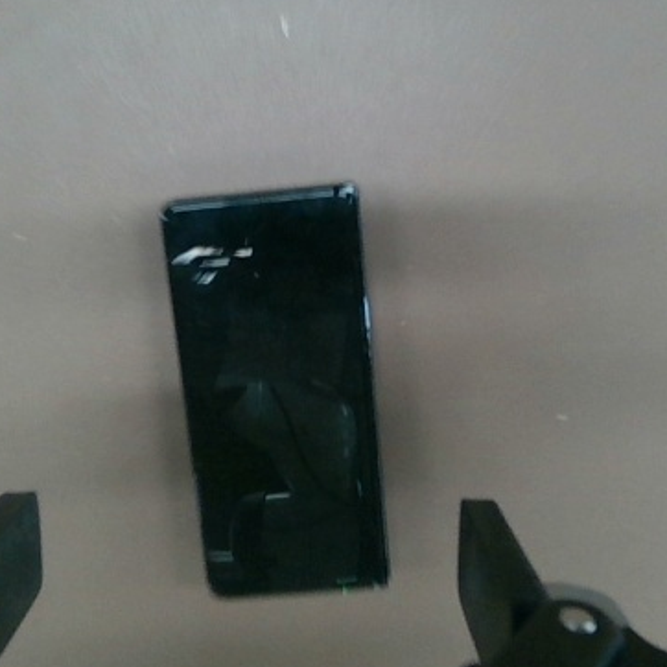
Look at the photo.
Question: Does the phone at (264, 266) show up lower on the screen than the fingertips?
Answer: no

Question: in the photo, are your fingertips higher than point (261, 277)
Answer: no

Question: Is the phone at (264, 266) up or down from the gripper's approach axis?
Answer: up

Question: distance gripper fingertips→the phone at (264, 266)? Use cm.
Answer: roughly 10.5 centimeters

